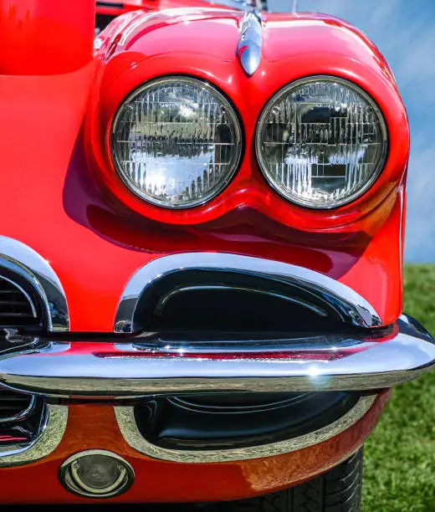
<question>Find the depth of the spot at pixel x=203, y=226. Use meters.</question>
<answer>Looks like 1.217 m.</answer>
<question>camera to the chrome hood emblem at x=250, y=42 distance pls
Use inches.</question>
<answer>It's 47.4 in away.</answer>
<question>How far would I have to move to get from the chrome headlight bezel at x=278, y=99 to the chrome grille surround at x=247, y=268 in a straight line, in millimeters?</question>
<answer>That's roughly 186 mm.</answer>
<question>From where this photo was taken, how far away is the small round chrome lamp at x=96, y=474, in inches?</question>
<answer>50.5 in, roughly.</answer>
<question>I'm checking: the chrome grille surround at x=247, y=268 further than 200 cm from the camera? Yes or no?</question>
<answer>no</answer>
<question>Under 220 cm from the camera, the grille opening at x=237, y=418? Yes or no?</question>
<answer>yes</answer>
